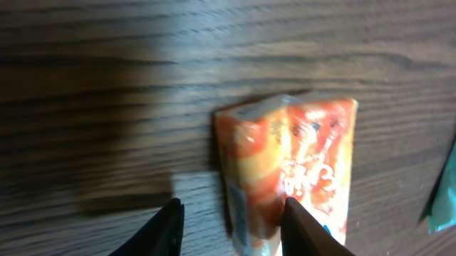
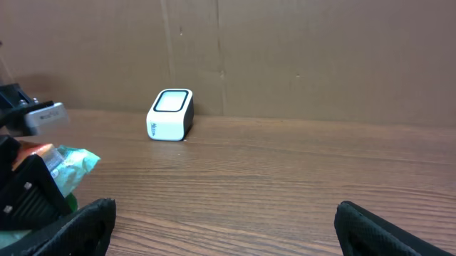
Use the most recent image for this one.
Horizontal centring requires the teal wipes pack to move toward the right.
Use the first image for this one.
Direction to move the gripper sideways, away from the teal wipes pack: left.
